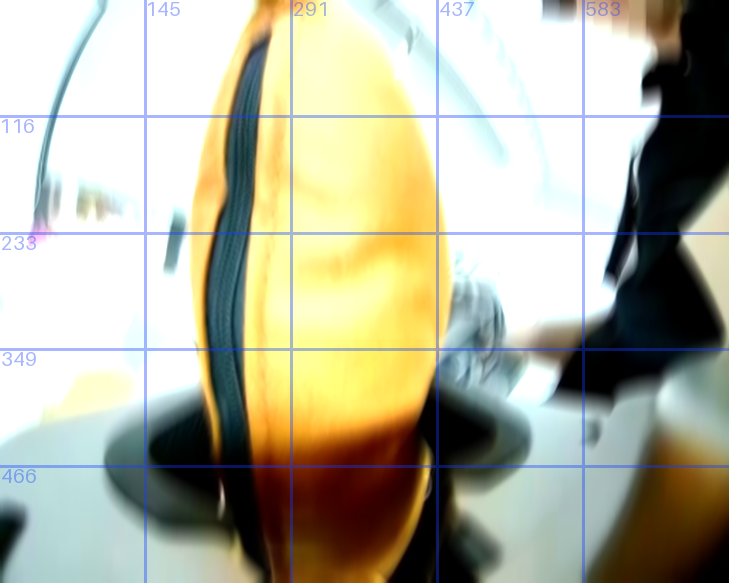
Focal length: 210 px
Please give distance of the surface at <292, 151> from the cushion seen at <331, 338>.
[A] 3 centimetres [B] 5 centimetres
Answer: B
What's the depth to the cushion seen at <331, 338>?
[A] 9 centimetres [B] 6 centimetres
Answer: B
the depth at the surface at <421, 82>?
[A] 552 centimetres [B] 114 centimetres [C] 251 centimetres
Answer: B
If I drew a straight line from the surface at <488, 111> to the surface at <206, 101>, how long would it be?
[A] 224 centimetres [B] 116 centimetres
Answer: A
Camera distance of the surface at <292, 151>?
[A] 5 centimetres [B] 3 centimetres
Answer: A
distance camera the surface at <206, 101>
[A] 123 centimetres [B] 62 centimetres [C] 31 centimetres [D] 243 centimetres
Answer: B
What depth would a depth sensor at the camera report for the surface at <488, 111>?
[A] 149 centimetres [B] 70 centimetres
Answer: A
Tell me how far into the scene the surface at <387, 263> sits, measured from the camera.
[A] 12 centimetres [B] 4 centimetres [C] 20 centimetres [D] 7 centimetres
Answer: D
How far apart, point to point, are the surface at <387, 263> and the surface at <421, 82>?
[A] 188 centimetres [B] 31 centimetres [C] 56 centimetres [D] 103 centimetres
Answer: A
